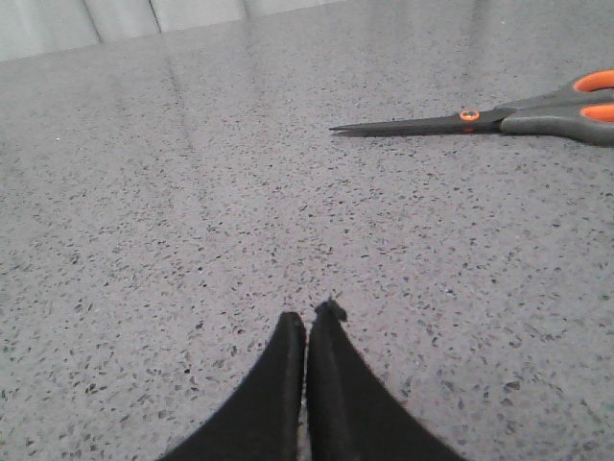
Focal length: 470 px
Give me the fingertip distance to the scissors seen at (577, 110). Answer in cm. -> Straight-line range from the fingertips to the scissors seen at (577, 110): 21.3cm.
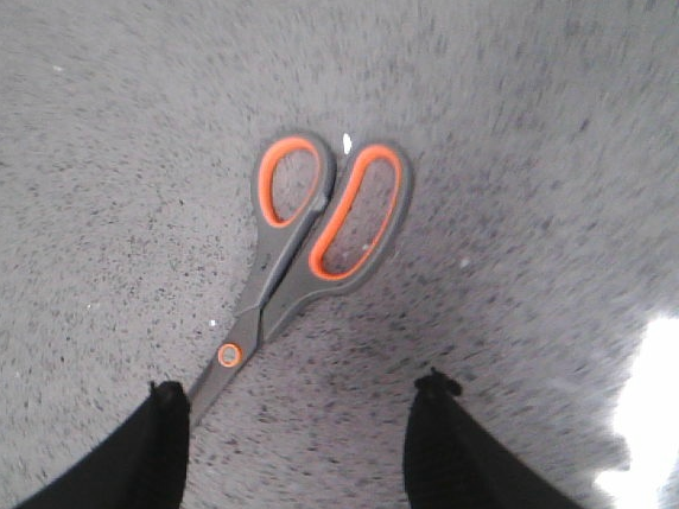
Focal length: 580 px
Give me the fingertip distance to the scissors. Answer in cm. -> Straight-line range from the fingertips to the scissors: 14.7cm.
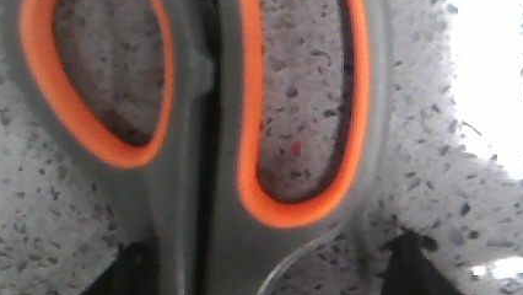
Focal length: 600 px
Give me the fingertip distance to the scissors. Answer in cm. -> Straight-line range from the fingertips to the scissors: 1.5cm.
